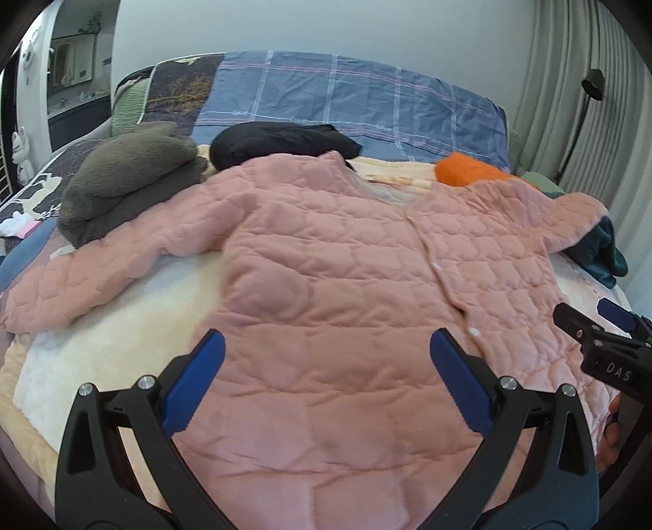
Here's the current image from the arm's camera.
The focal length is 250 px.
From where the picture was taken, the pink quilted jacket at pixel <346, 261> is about 9.8 inches away.
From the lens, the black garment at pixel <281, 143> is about 14.5 inches away.
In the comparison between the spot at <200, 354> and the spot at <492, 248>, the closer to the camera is the spot at <200, 354>.
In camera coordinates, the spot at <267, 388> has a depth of 5.5 inches.
